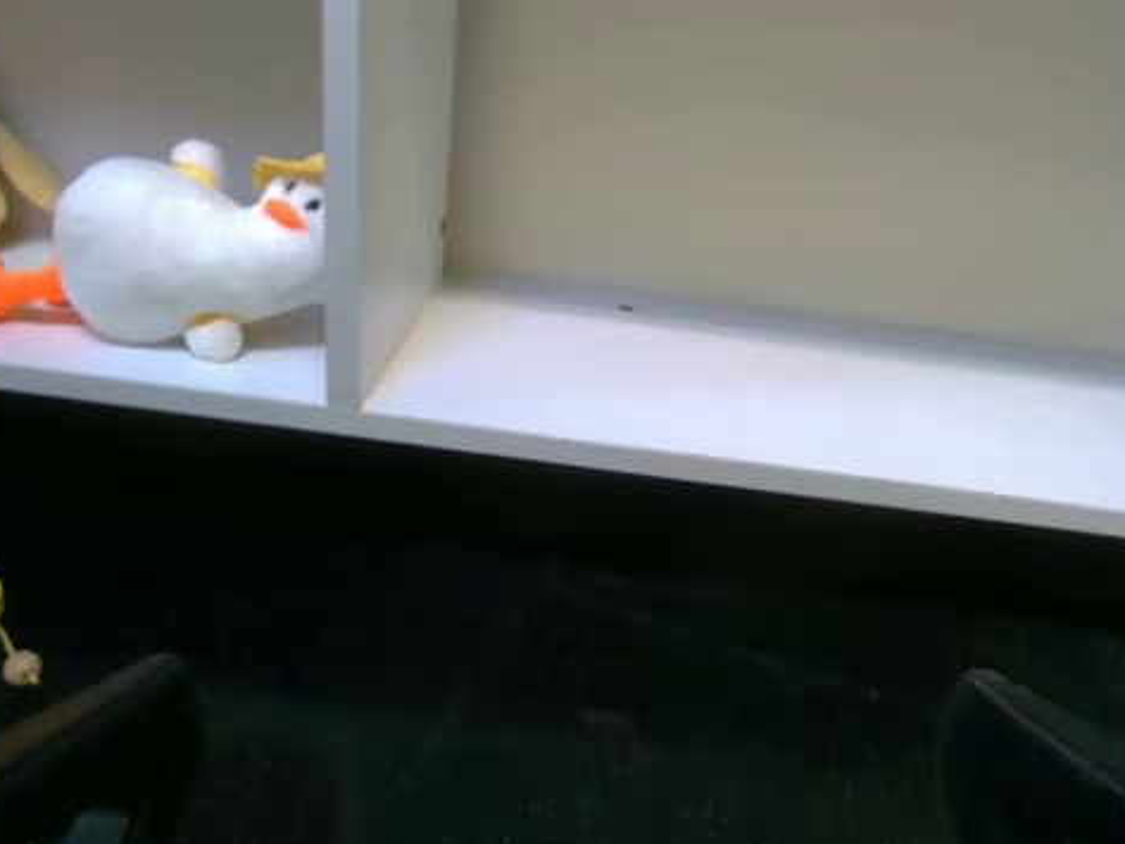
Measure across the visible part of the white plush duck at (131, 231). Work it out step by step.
Physical span ≈ 7.4 cm
Endpoints: (119, 339), (140, 160)
Span in pixels = √((140 - 119)² + (339 - 160)²) = 180 px
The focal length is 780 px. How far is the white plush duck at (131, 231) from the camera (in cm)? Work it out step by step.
Depth = focal length × physical span / span in pixels = 780 × 7.4 / 180 = 32.1 cm
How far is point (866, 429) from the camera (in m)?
0.356
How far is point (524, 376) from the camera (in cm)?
35.8
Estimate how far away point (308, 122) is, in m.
0.403
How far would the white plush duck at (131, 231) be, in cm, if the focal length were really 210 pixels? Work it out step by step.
Depth = focal length × physical span / span in pixels = 210 × 7.4 / 180 = 8.6 cm
